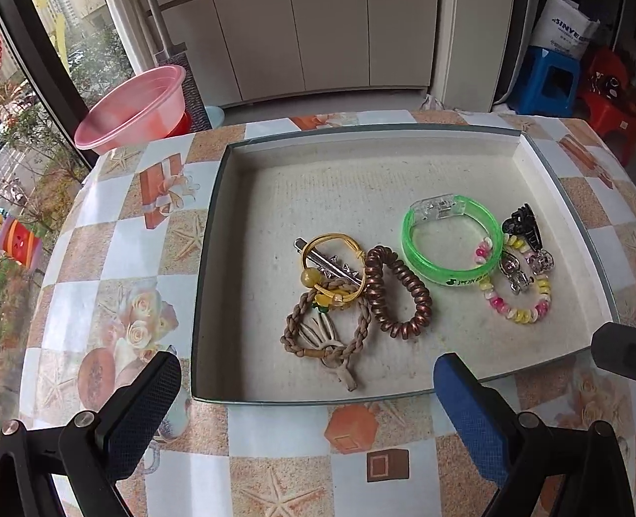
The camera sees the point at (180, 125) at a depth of 78 centimetres.
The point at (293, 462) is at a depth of 15 centimetres.
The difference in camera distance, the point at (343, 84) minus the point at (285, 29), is 25 centimetres.
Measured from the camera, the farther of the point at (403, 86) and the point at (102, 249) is the point at (403, 86).
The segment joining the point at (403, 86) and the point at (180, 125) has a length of 100 centimetres.
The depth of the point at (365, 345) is 18 centimetres.
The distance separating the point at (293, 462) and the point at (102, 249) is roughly 24 centimetres.
